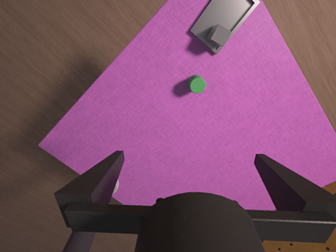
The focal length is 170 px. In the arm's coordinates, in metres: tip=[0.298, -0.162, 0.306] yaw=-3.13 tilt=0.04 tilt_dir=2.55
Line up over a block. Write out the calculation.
Block: at (219, 35)
Going straight down, the gripper lands at: (176, 77)
Error right in the image ~ 0.086 m
Error up in the image ~ 0.096 m
Image right, in the arm's axes = (cos(yaw), sin(yaw)) = (cos(-3.13), sin(-3.13)) = (-1.000, -0.012)
Image up, in the arm's axes = (-sin(yaw), cos(yaw)) = (0.012, -1.000)
Move = error right * image right + error up * image up = 0.086 * (-1.000, -0.012) + 0.096 * (0.012, -1.000) = (-0.085, -0.097) m
New position = tip + move = (0.298, -0.162) + (-0.085, -0.097) = (0.213, -0.259) m
Length of the move = sqrt((-0.085)**2 + (-0.097)**2) = 0.129 m
Already lined up (within 0.02 m)? 0.129 >= 0.02, so no
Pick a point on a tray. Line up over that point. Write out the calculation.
Tray: at (223, 16)
Going straight down, the gripper lands at: (176, 77)
Error right in the image ~ 0.105 m
Error up in the image ~ 0.135 m
Image right, in the arm's axes = (cos(yaw), sin(yaw)) = (cos(-3.13), sin(-3.13)) = (-1.000, -0.012)
Image up, in the arm's axes = (-sin(yaw), cos(yaw)) = (0.012, -1.000)
Move = error right * image right + error up * image up = 0.105 * (-1.000, -0.012) + 0.135 * (0.012, -1.000) = (-0.103, -0.136) m
New position = tip + move = (0.298, -0.162) + (-0.103, -0.136) = (0.195, -0.298) m
Length of the move = sqrt((-0.103)**2 + (-0.136)**2) = 0.171 m
Already lined up (within 0.02 m)? 0.171 >= 0.02, so no
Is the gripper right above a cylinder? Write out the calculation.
Cylinder: at (197, 84)
Going straight down, the gripper lands at: (176, 77)
Error right in the image ~ 0.048 m
Error up in the image ~ -0.008 m
Image right, in the arm's axes = (cos(yaw), sin(yaw)) = (cos(-3.13), sin(-3.13)) = (-1.000, -0.012)
Image up, in the arm's axes = (-sin(yaw), cos(yaw)) = (0.012, -1.000)
Move = error right * image right + error up * image up = 0.048 * (-1.000, -0.012) + (-0.008) * (0.012, -1.000) = (-0.048, 0.007) m
New position = tip + move = (0.298, -0.162) + (-0.048, 0.007) = (0.250, -0.155) m
Length of the move = sqrt((-0.048)**2 + 0.007**2) = 0.049 m
Lined up (within 0.02 m)? 0.049 >= 0.02, so no
